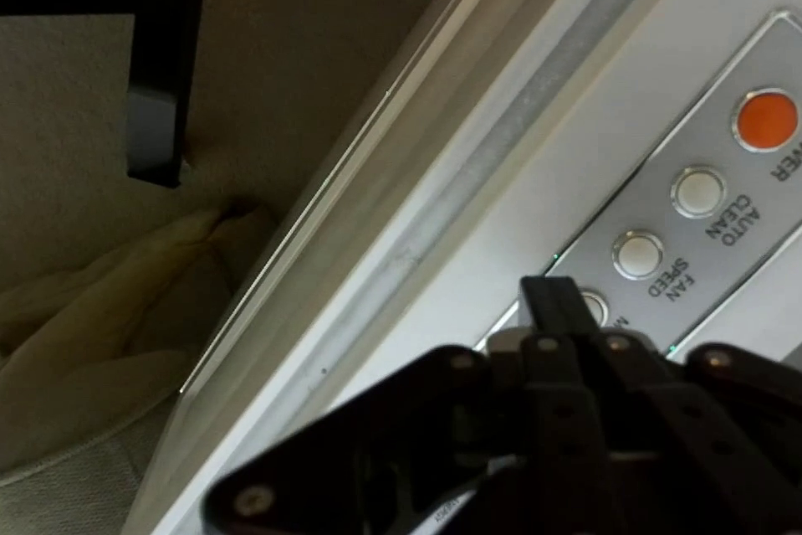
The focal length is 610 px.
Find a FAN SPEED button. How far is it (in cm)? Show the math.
Pixel: (638, 254)
Opposite edges: (612, 255), (663, 255)
Size in the image = 663 - 612 = 51 px
Physical size: about 1.5 cm
Distance from the camera = focal length * physical size / size in the image = 610 * 1.5 / 51 = 17.9 cm
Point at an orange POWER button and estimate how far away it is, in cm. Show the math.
Pixel: (768, 120)
Opposite edges: (733, 120), (799, 120)
Size in the image = 799 - 733 = 66 px
Physical size: about 1.7 cm
Distance from the camera = focal length * physical size / size in the image = 610 * 1.7 / 66 = 15.7 cm
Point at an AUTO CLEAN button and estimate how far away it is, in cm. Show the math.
Pixel: (699, 191)
Opposite edges: (670, 195), (725, 189)
Size in the image = sqrt((725 - 670)^2 + (195 - 189)^2) = 55 px
Physical size: about 1.6 cm
Distance from the camera = focal length * physical size / size in the image = 610 * 1.6 / 55 = 17.7 cm
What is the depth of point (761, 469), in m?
0.084
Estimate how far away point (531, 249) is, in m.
0.196
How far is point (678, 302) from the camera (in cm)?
19.1
